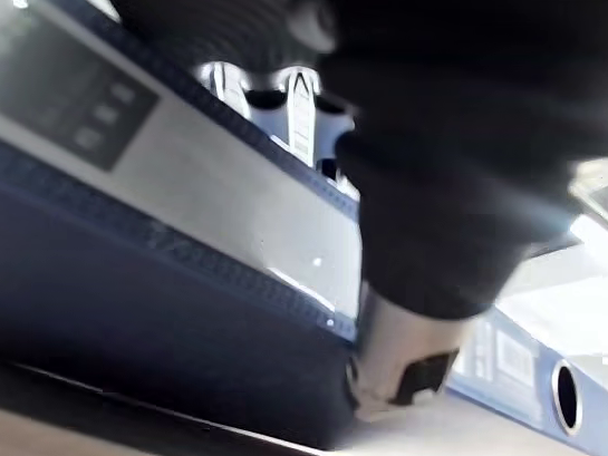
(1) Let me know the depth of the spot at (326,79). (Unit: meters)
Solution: The camera sees the spot at (326,79) at a depth of 0.056 meters.
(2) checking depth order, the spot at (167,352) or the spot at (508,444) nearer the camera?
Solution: For the spot at (167,352) versus the spot at (508,444), closer to the camera is the spot at (167,352).
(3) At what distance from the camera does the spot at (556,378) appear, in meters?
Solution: In this image, the depth of the spot at (556,378) is roughly 0.150 meters.
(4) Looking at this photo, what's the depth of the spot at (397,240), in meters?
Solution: The estimated depth of the spot at (397,240) from the camera is 0.062 meters.
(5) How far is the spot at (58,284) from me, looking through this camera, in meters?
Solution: From the viewpoint of this photo, the spot at (58,284) is 0.079 meters away.
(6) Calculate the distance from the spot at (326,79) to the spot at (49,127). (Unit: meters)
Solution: Going straight from the spot at (326,79) to the spot at (49,127) covers 0.050 meters.
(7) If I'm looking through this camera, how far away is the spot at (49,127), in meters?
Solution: Along the camera's viewing axis, the spot at (49,127) is 0.065 meters out.
